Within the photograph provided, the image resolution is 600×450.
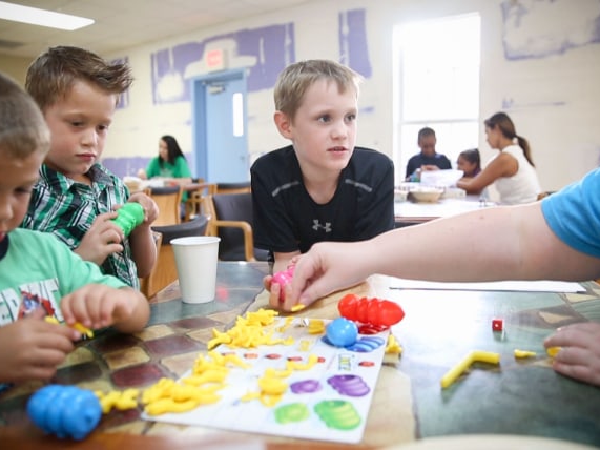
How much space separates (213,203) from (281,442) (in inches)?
107

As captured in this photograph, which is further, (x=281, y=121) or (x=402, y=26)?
(x=402, y=26)

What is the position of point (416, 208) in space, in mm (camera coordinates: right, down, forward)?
(723, -101, 2969)

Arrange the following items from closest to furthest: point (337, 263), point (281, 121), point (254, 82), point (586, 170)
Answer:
point (337, 263), point (281, 121), point (586, 170), point (254, 82)

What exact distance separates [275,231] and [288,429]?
3.91 ft

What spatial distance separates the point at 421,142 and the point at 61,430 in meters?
5.36

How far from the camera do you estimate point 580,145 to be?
480 cm

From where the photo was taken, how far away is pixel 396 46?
566cm

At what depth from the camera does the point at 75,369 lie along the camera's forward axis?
734 millimetres

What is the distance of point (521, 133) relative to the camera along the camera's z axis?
5008 millimetres

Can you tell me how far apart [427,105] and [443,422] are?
5.60 meters

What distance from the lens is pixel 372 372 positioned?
2.27 ft

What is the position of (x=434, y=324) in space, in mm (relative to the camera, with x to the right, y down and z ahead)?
(257, 190, 915)

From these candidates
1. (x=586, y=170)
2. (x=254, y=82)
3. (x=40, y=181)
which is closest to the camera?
(x=40, y=181)

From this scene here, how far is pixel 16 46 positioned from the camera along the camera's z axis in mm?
8401

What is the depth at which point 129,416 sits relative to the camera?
1.93 ft

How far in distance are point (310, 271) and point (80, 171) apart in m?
0.80

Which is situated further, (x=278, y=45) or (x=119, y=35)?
(x=119, y=35)

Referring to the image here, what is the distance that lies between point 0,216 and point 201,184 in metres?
4.79

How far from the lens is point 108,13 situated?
6.60 m

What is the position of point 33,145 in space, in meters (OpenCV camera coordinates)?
(-0.45, -0.14, 0.82)

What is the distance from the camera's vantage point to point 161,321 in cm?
96

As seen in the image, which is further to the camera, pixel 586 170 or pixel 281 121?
pixel 586 170
